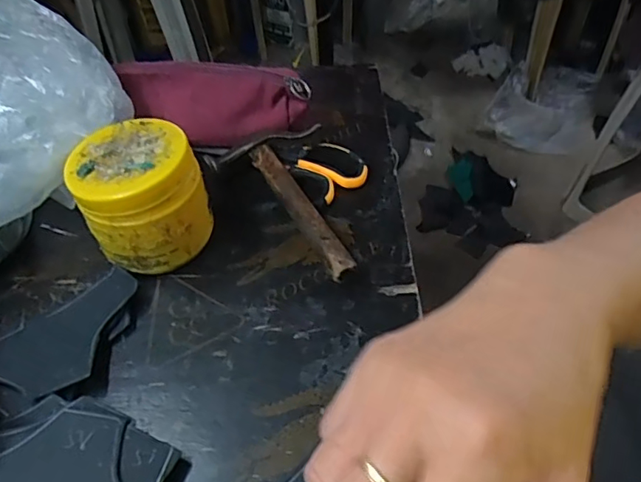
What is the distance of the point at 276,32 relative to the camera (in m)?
2.08

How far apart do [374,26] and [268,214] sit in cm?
162.4

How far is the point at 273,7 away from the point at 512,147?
3.400 ft

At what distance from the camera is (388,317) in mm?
418

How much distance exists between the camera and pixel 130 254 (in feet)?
1.39

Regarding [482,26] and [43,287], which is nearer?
[43,287]

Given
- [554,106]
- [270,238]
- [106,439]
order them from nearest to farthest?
[106,439]
[270,238]
[554,106]

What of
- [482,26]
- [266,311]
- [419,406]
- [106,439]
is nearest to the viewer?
[419,406]

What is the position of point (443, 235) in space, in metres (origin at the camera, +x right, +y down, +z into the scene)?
(0.325, -0.015, 1.442)

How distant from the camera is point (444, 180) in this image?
1544 mm

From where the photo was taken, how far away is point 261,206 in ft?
1.65

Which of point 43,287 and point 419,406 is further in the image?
point 43,287

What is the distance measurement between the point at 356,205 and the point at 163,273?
0.589ft

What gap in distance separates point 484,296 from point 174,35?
1632mm

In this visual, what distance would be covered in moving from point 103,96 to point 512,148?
4.471ft

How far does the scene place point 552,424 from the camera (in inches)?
6.92

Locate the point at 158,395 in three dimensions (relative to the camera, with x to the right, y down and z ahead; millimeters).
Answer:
(-114, 109, 384)

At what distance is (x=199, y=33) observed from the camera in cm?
182.4

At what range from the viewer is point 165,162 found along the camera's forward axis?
399mm

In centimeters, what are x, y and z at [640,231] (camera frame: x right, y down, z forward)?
(16.3, -0.5, 27.8)

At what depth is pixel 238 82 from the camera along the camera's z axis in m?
0.53

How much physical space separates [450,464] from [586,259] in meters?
0.12

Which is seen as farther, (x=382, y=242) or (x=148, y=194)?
(x=382, y=242)
